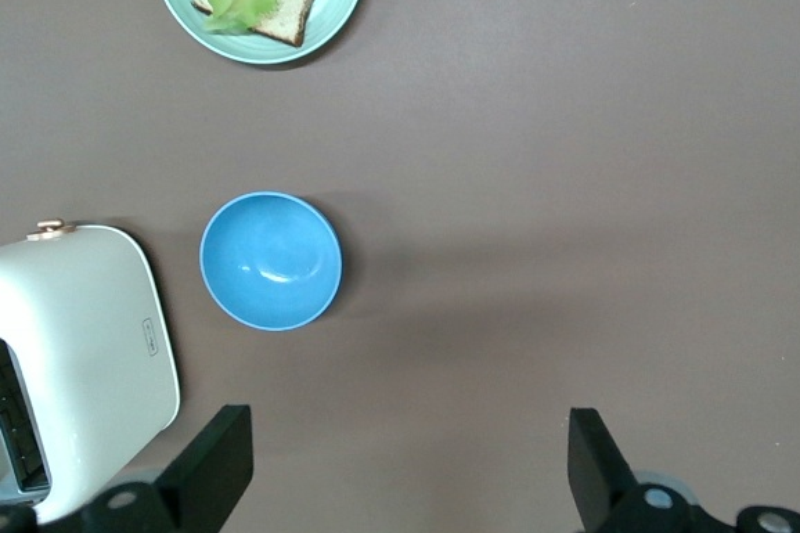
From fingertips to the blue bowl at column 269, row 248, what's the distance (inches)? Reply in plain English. 16.5 inches away.
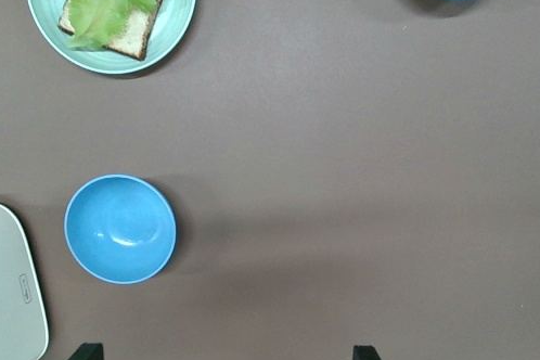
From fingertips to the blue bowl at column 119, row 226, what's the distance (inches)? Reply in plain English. 16.4 inches away.
